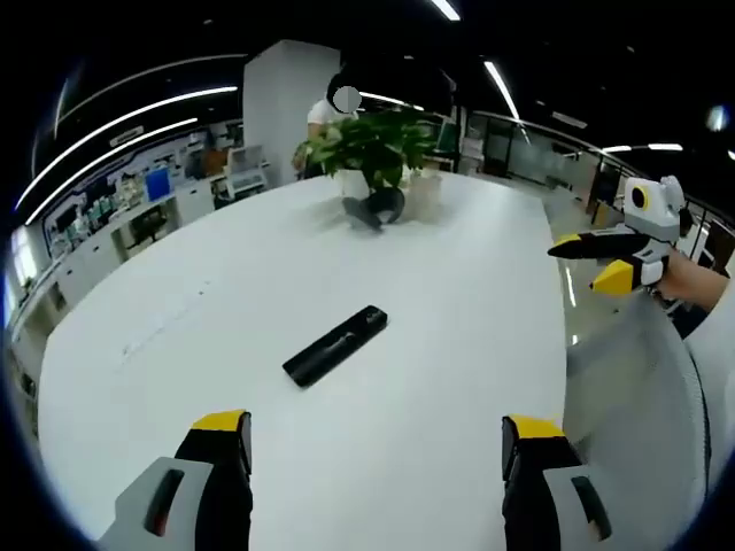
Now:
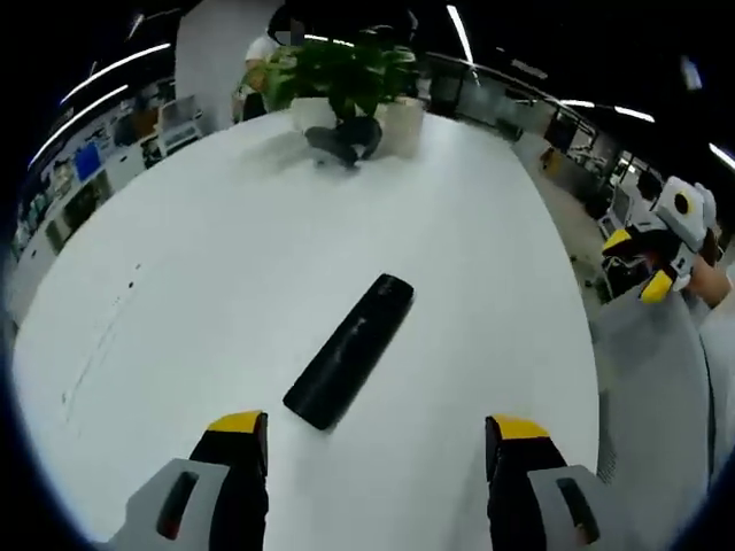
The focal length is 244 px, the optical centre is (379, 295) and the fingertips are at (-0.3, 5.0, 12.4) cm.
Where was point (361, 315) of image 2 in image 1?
[349, 331]
